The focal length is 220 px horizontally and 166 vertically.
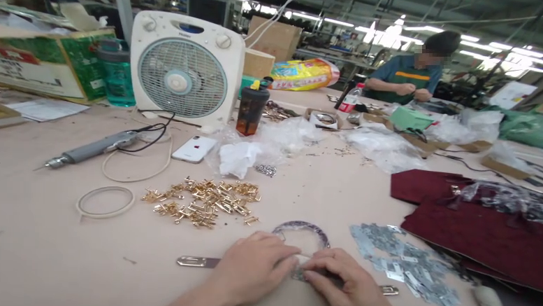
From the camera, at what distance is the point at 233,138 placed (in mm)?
664

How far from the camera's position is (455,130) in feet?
3.586

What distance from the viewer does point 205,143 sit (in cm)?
62.3

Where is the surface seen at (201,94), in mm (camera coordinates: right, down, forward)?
(-209, -232, 658)

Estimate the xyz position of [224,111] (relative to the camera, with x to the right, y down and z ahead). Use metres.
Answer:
(-0.145, -0.168, 0.679)

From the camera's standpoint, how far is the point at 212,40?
0.566 meters

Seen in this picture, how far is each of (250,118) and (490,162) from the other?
3.686 feet

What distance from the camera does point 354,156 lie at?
31.17 inches

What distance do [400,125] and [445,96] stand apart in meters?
6.184

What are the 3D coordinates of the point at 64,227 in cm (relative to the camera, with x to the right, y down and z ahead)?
(-33.0, 15.8, 32.6)

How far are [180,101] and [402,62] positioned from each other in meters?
1.806

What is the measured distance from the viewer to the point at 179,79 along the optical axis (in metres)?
0.616

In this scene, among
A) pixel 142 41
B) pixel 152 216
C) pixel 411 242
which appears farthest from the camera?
pixel 142 41

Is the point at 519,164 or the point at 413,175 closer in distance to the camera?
the point at 413,175

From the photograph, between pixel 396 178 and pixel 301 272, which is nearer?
pixel 301 272

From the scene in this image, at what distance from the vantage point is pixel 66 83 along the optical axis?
0.631 meters

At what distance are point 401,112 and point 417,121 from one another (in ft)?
0.405

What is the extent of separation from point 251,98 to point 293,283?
0.578 meters

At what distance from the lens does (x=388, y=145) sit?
0.876m

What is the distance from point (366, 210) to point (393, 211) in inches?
3.22

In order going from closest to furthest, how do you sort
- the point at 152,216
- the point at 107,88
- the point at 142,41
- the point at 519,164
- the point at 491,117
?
the point at 152,216 → the point at 142,41 → the point at 107,88 → the point at 519,164 → the point at 491,117

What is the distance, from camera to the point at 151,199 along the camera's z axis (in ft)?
1.354

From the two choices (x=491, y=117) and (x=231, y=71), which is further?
(x=491, y=117)
